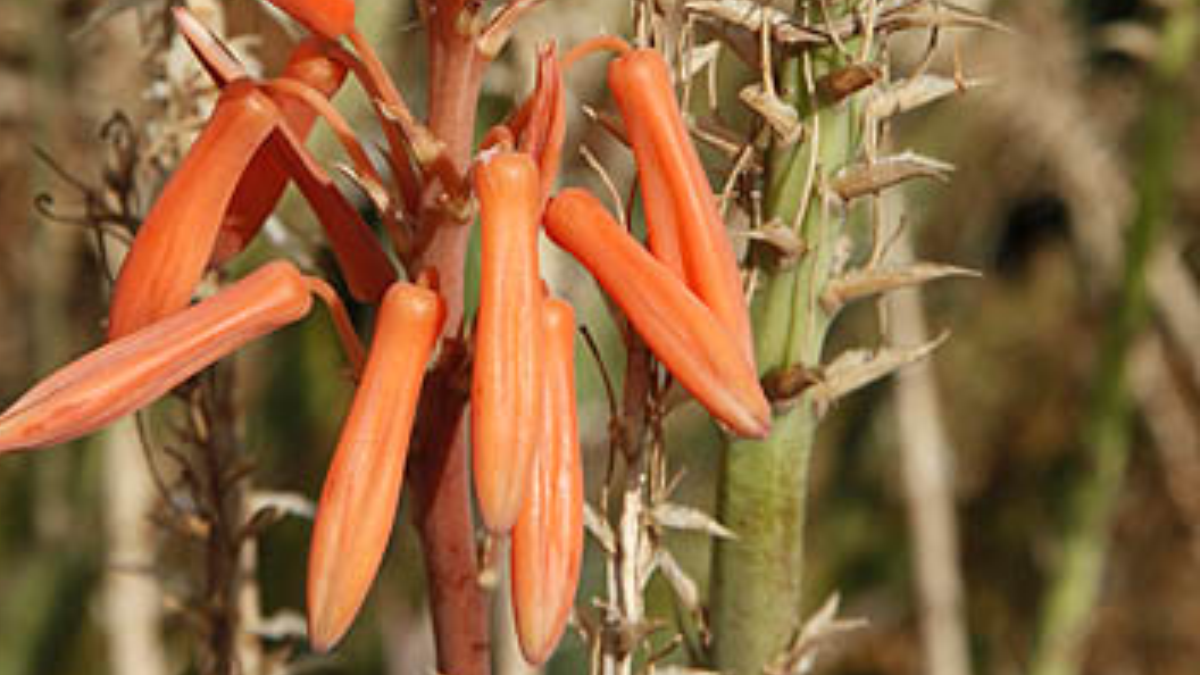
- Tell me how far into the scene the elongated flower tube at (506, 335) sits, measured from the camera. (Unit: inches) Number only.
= 9.2
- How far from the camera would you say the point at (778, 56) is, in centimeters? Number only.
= 26.6
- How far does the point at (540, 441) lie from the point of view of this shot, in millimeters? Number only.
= 233
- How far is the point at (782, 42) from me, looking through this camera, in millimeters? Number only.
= 263
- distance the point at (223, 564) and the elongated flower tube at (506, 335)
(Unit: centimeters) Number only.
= 7.9
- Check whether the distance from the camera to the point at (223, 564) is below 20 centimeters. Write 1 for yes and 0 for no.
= 0
